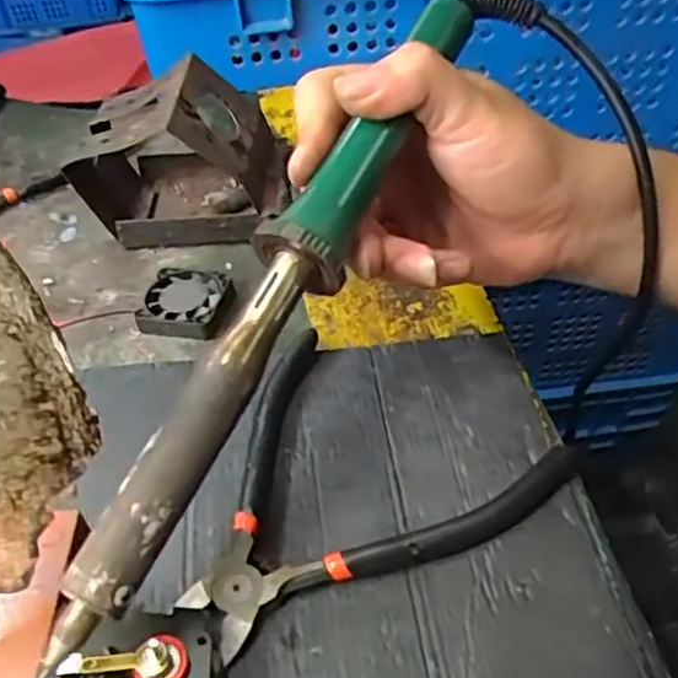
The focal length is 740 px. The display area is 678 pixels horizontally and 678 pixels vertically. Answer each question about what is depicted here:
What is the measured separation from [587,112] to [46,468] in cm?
54.8

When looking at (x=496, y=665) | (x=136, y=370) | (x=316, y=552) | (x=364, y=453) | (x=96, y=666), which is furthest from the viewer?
(x=136, y=370)

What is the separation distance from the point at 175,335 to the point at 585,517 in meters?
0.205

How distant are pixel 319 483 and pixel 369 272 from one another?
89mm

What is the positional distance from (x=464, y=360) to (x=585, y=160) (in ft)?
0.334

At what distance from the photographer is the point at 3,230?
16.98 inches

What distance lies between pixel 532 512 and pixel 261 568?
102mm

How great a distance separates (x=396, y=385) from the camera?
1.077 ft

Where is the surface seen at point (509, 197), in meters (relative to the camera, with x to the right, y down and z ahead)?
(0.063, -0.053, 0.274)

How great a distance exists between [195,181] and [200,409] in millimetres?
269

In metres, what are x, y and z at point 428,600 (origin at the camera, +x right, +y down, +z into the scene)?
(0.031, 0.091, 0.257)

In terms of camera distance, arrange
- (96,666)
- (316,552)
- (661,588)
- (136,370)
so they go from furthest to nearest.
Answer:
1. (661,588)
2. (136,370)
3. (316,552)
4. (96,666)

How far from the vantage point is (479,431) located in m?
0.306

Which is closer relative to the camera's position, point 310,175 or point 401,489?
point 310,175

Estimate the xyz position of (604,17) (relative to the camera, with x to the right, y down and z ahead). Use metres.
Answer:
(0.203, -0.246, 0.567)

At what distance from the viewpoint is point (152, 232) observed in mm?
406

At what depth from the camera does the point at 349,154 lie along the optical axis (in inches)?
10.14

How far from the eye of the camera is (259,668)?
244mm

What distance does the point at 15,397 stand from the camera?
0.219 metres

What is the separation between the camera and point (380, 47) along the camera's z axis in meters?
0.569

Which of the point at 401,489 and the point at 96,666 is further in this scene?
the point at 401,489

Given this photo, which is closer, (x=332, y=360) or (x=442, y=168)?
(x=442, y=168)

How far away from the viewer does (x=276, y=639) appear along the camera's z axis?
0.817 feet
